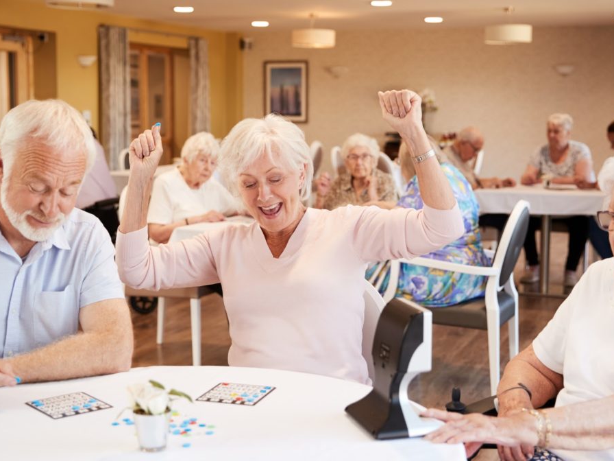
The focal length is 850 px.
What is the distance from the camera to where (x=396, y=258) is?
2.21m

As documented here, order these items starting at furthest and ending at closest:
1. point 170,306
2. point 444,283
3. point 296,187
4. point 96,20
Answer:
point 96,20
point 170,306
point 444,283
point 296,187

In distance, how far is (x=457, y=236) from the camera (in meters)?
2.14

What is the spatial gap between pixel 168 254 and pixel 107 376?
477 mm

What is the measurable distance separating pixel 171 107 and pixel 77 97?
2.39 meters

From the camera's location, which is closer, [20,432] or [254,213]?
[20,432]

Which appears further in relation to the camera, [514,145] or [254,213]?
[514,145]

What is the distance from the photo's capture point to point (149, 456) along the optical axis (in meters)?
1.46

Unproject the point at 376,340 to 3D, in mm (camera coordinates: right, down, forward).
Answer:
(132, 208, 1611)

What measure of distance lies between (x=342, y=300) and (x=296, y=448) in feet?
2.49

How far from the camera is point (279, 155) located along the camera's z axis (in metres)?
2.24

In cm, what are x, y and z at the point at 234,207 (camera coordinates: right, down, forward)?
(-44, -14, 518)

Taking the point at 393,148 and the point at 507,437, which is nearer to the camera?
the point at 507,437

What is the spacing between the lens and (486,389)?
415cm

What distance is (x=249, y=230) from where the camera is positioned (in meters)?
2.36

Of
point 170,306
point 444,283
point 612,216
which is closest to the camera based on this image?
point 612,216

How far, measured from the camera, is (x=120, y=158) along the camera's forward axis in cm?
801

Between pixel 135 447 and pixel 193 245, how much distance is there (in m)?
0.92

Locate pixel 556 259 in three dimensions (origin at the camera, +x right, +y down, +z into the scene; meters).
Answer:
(2.38, 0.28, 8.12)

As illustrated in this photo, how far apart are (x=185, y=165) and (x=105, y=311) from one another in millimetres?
3006

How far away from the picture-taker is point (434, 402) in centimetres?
390

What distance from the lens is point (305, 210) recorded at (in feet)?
7.65

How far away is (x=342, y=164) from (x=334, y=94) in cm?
711
